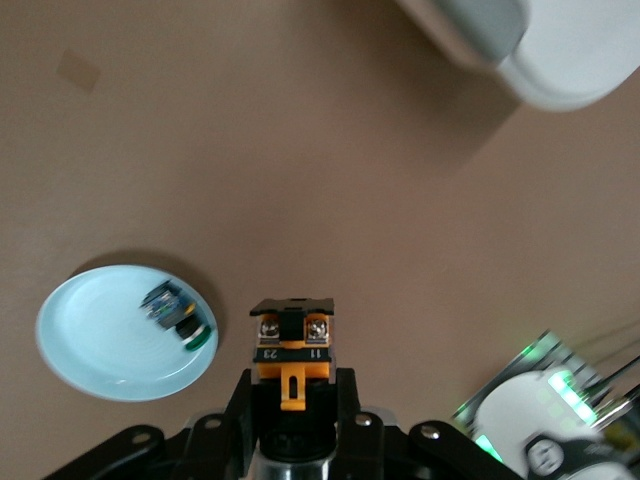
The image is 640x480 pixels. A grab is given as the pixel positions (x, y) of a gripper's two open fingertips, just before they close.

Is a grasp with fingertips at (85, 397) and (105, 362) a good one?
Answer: Yes

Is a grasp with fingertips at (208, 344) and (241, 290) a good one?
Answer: No

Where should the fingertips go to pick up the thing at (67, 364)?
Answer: [[156, 328], [222, 297]]

